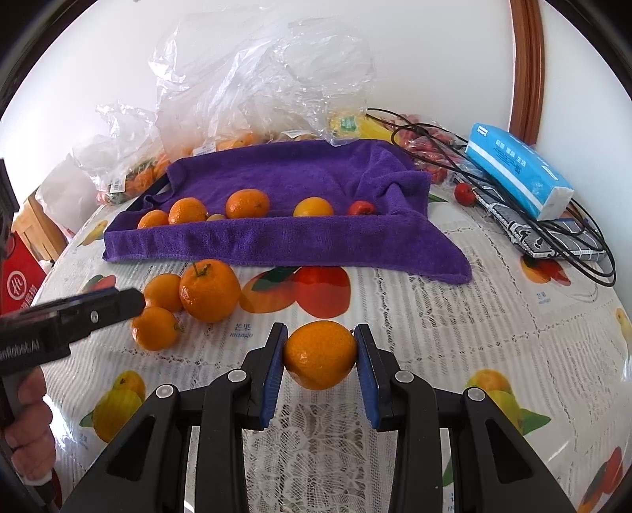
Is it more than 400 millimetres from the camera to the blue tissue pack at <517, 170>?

no

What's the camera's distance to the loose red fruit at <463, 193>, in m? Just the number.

0.240

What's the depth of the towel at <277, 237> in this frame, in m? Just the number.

0.182

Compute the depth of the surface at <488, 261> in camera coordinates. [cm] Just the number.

18.1

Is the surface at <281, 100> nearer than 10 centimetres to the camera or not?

no

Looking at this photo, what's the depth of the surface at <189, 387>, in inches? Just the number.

4.9

